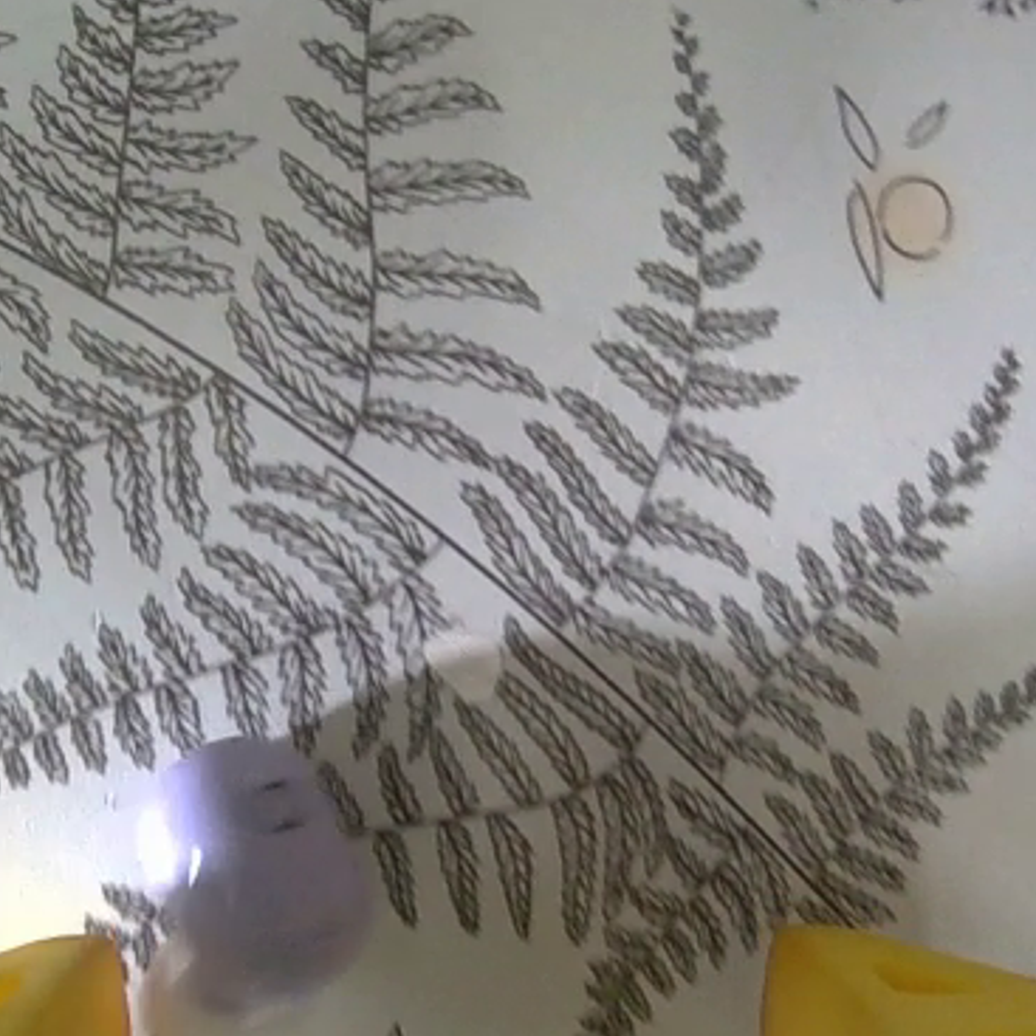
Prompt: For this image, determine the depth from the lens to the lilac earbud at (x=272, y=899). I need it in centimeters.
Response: 9.4

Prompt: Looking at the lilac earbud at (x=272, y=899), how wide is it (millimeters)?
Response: 17

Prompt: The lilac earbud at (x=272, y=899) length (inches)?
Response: 0.9

